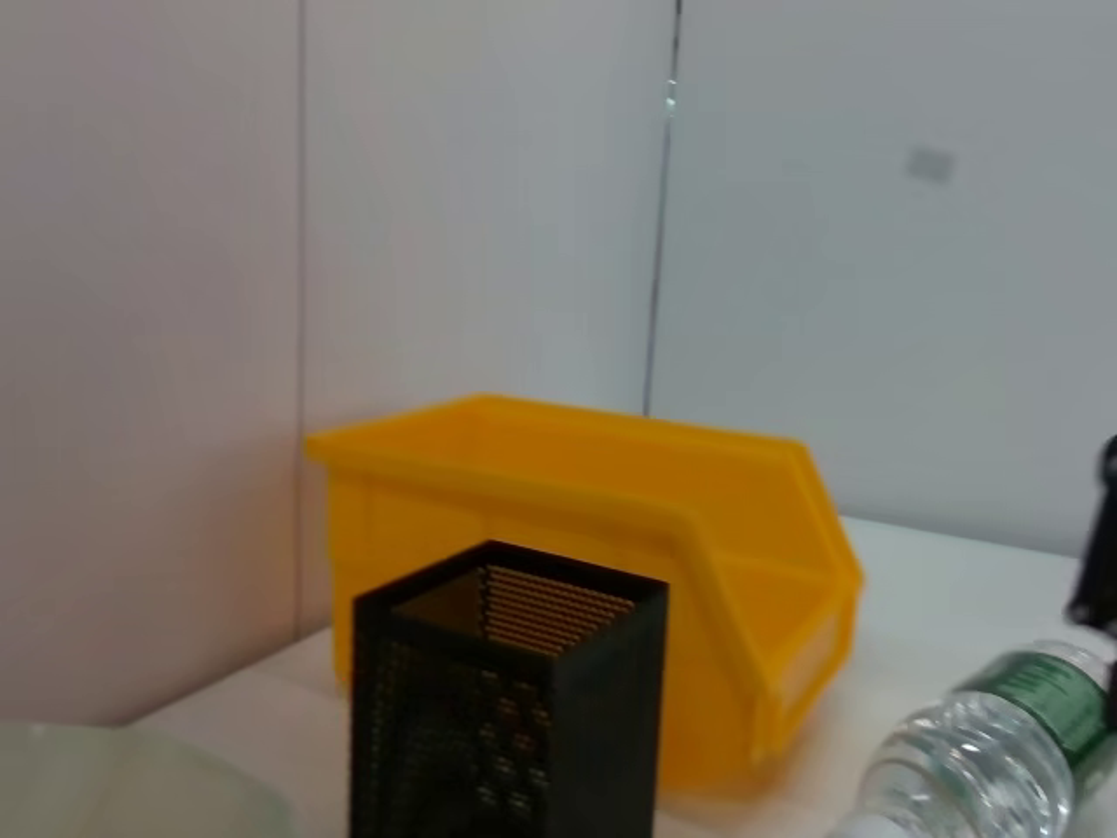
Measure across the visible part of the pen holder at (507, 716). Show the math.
Actual span ≈ 9.5 cm
Edge pixels: (349, 689), (662, 689)
Span in pixels = 662 - 349 = 313 px
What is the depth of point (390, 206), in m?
0.562
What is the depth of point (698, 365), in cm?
85.0
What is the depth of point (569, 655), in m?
0.280
